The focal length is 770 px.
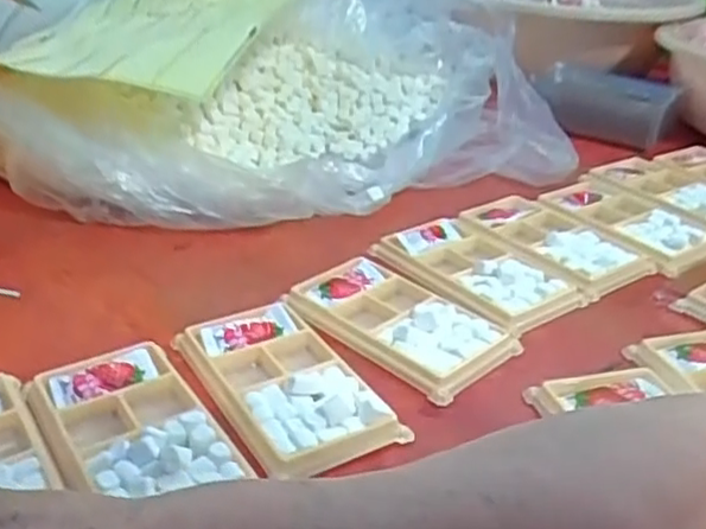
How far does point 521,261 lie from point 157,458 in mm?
306

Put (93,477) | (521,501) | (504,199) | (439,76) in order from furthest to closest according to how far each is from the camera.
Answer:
(439,76) > (504,199) > (93,477) > (521,501)

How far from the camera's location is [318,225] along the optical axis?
0.571 m

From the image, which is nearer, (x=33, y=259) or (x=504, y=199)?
(x=33, y=259)

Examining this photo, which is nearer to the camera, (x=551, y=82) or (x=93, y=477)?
(x=93, y=477)

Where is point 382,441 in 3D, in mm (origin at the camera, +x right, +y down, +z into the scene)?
(15, 90, 390)

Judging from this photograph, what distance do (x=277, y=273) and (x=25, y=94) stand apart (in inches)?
9.07

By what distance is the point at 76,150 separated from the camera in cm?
53.5

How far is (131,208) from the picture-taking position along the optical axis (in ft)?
1.817

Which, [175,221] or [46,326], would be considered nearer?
[46,326]

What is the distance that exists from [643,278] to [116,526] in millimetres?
451

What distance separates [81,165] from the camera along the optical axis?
0.542 m

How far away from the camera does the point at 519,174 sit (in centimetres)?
67.7

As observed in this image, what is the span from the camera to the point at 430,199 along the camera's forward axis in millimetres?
661

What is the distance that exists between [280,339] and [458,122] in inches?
14.63

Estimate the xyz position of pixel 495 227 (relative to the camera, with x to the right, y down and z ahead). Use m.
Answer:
(0.110, -0.029, 0.599)

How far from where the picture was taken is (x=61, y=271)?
1.711ft

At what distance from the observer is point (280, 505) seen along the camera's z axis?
0.223 meters

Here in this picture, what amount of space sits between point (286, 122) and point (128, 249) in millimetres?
229

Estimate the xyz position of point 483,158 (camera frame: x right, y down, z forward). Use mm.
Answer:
(114, -93, 680)

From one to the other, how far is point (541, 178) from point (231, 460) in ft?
1.427

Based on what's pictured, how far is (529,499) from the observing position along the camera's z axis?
22.9 centimetres

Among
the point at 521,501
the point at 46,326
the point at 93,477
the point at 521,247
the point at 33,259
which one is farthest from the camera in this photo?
the point at 521,247
